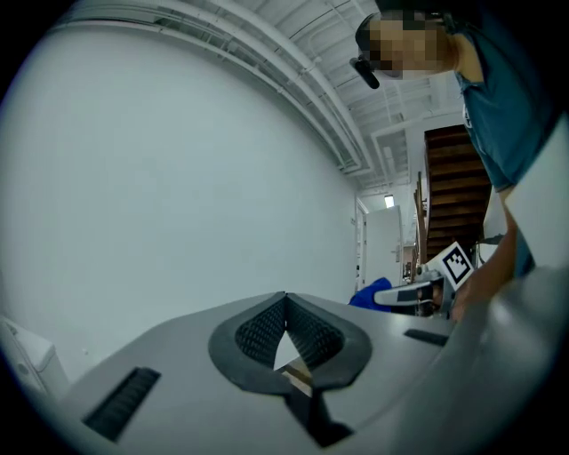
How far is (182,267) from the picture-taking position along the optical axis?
53.4 cm

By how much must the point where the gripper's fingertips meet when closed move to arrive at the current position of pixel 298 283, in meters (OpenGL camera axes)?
(0.110, -0.410, -0.961)

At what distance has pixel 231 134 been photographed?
0.724 metres

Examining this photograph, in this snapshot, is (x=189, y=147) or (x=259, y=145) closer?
(x=189, y=147)

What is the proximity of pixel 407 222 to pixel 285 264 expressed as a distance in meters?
5.385

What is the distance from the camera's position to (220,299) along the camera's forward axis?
2.099 feet

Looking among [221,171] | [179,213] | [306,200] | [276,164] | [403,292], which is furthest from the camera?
[306,200]

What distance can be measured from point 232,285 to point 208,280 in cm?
14.1

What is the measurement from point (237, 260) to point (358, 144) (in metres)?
1.929

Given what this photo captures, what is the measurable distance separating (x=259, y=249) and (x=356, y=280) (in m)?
2.120

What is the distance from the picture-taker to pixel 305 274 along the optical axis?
1145 mm

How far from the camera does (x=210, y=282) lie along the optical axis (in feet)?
2.024

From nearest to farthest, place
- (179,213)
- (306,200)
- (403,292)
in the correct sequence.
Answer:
(403,292)
(179,213)
(306,200)

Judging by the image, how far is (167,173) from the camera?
493mm

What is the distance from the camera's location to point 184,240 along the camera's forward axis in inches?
21.67

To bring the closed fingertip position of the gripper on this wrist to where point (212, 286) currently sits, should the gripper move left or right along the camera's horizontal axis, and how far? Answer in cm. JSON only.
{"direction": "left", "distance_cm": 38.4}

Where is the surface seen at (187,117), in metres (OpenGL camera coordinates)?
(-0.541, 0.617, -0.524)

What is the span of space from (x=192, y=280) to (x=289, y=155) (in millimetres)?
1150

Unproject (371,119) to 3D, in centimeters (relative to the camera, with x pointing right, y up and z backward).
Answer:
(111.9, 139.7, -126.5)

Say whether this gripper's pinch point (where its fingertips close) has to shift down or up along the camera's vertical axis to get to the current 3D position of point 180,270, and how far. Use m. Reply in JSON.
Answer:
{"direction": "down", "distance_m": 0.148}

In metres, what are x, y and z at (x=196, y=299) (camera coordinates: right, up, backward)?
(-0.437, -0.358, -0.558)

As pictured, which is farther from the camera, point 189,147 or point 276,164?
point 276,164

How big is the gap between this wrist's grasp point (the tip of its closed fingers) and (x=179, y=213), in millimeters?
671

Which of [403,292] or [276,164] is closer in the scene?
[403,292]

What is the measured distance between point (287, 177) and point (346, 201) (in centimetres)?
130.6

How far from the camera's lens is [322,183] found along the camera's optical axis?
57.43 inches

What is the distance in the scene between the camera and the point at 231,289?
69.2 centimetres
